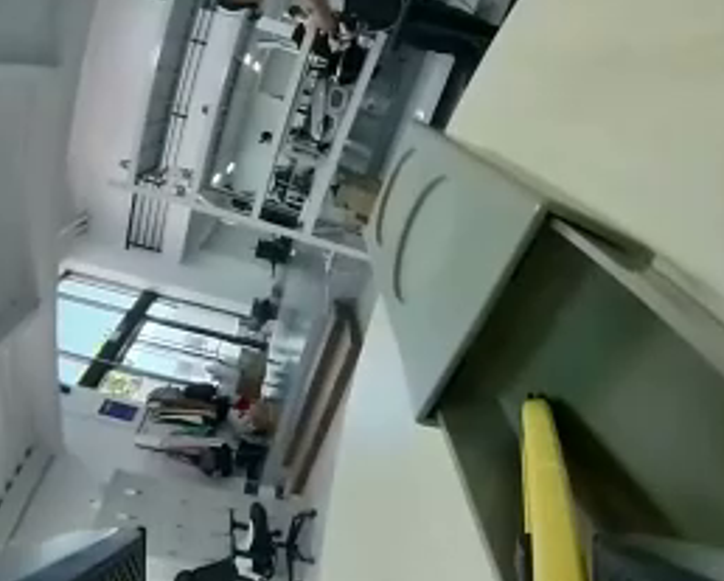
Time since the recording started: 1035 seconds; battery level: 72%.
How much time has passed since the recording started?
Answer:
1035 seconds have passed since the recording started.
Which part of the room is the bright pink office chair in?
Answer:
The office chair is black, not pink.
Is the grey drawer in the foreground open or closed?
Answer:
The drawer is open.
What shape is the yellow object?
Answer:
Long and narrow
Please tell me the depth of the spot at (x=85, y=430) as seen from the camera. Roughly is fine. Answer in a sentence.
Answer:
The z-distance from the camera to the spot at (x=85, y=430) is 4184 millimeters.
